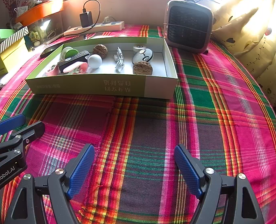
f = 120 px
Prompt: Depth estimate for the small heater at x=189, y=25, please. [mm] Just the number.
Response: 217

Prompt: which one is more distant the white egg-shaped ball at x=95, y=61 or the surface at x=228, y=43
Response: surface at x=228, y=43

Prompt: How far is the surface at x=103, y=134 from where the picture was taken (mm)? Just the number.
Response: 131

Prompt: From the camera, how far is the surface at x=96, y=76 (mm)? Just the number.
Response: 140

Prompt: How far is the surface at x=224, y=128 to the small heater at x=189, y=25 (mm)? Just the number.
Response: 233

